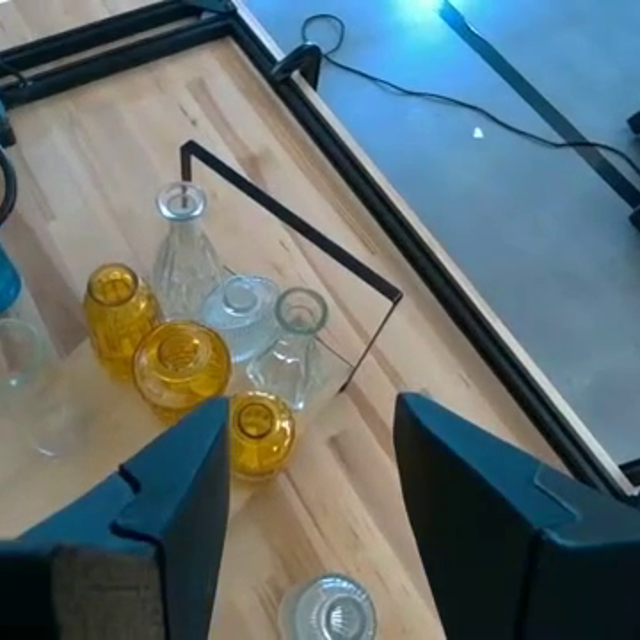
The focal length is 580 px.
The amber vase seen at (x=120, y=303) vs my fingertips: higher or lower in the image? Higher
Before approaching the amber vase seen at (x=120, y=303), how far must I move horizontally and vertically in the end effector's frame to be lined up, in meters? Left 0.111 meters, down 0.078 meters
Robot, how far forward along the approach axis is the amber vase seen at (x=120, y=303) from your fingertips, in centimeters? 29.4 centimeters
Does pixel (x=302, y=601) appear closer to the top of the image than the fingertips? No
